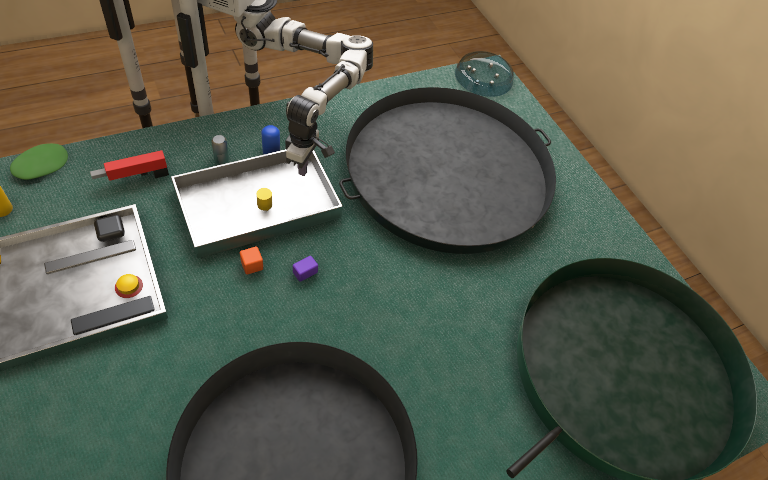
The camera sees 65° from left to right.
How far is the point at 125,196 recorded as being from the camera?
170.7 cm

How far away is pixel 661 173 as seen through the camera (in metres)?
2.80

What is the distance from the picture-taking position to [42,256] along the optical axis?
1556 mm

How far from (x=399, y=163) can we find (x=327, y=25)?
1912 millimetres

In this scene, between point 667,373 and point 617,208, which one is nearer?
point 667,373

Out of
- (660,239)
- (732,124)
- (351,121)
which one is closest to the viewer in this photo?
(351,121)

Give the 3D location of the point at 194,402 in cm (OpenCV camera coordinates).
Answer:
(-41.7, 35.7, 132.0)

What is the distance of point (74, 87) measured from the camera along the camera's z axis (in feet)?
9.70

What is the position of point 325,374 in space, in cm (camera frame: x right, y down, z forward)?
(-14.3, 32.8, 146.5)

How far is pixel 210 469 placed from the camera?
1307mm

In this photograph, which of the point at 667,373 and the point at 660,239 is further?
the point at 660,239

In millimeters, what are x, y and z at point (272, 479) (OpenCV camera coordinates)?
(-243, 523, 1311)

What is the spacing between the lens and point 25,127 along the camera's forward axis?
2.77m

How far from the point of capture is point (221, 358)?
4.796 feet

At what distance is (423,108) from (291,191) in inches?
23.04

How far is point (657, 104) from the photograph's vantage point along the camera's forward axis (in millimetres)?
2707

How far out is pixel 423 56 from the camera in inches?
134.81

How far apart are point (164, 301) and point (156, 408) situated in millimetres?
281

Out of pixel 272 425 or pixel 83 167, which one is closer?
pixel 272 425

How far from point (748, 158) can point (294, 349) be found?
1.99m

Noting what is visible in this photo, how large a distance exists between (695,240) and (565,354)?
1.51 meters

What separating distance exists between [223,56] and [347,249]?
1.98 metres

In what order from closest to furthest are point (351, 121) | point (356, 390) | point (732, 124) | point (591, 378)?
point (356, 390), point (591, 378), point (351, 121), point (732, 124)
